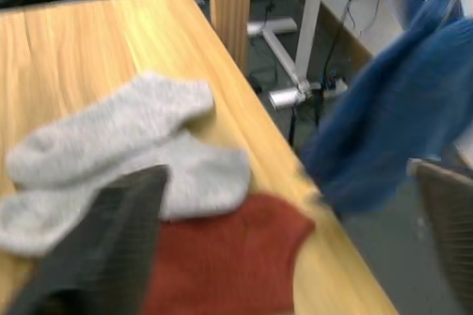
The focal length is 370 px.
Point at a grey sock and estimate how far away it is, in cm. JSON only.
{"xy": [70, 149], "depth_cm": 28.8}
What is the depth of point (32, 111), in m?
0.340
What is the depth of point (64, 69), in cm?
38.5
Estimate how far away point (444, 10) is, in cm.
14.1
